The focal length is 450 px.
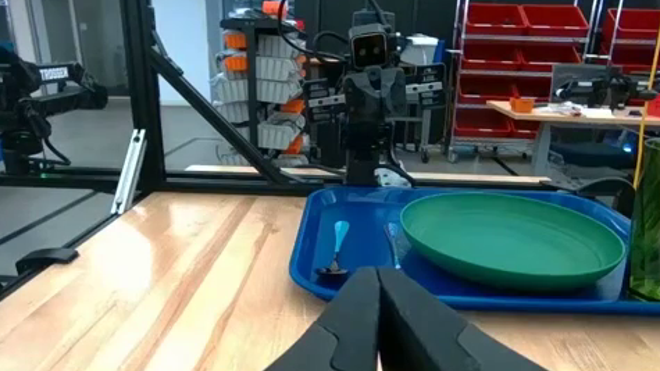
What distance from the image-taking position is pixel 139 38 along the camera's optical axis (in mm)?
680

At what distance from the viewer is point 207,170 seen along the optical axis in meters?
0.821

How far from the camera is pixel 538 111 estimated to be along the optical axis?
236.0 centimetres

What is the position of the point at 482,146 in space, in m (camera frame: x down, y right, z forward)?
(-0.354, 1.403, 4.154)

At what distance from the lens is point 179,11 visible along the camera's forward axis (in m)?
4.383

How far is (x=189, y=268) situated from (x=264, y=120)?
2.294 metres

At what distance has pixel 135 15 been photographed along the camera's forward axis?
67.2 cm

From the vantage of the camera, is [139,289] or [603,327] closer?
[603,327]

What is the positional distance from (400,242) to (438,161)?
350.2 cm

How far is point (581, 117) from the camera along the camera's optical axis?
7.334 ft

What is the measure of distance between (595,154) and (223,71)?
2408mm

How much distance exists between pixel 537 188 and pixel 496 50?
3430 mm

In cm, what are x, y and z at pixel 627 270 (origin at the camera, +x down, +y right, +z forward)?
(8.6, 30.3, 45.2)

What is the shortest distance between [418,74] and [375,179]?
0.210 m

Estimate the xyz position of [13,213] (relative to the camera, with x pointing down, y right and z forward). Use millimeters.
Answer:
(175, -1990, 2789)

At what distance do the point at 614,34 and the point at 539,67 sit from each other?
0.624m

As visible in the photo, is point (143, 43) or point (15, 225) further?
point (15, 225)

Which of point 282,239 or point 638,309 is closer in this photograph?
point 638,309

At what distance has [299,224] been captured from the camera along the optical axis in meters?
0.618

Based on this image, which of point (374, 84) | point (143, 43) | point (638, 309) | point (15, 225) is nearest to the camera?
point (638, 309)

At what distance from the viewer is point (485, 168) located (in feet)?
12.333

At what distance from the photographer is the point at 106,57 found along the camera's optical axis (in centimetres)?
478.4

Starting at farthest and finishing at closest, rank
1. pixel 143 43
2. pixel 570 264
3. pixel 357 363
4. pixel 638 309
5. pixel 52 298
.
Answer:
pixel 143 43 → pixel 570 264 → pixel 52 298 → pixel 638 309 → pixel 357 363
